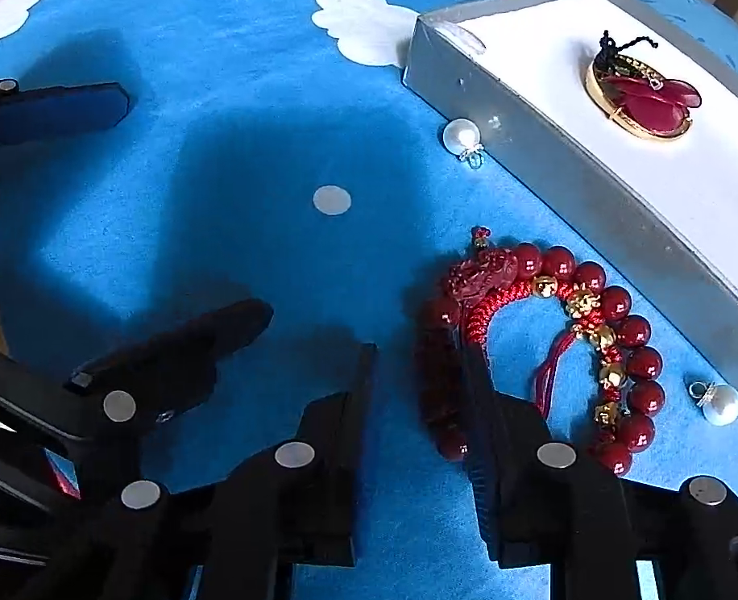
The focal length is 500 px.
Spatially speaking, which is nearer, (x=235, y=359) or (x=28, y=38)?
(x=235, y=359)

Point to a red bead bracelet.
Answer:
(536, 337)

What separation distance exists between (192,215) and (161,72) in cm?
8.4

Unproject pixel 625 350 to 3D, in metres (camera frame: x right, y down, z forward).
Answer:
(0.081, 0.018, 0.144)

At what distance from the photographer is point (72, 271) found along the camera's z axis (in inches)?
5.47

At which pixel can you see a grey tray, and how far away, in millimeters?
[569,176], 157 millimeters

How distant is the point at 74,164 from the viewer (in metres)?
0.159

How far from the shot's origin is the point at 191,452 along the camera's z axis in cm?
12.0

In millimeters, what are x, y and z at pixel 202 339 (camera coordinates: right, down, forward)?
(-40, 10, 116)

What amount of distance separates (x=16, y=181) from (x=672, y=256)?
0.236 m

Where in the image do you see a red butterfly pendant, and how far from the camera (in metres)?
(645,95), 0.184 metres

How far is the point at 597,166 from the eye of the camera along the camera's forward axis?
0.472 ft

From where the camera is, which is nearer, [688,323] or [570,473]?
[570,473]

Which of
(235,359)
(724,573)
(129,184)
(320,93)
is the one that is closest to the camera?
(724,573)

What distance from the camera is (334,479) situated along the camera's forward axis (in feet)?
0.259

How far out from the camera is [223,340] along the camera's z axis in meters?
0.121

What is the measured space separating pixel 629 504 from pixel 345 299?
9.8 cm

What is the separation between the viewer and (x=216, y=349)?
0.120 meters

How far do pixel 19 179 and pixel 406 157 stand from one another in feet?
0.497

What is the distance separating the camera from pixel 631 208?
0.467 ft
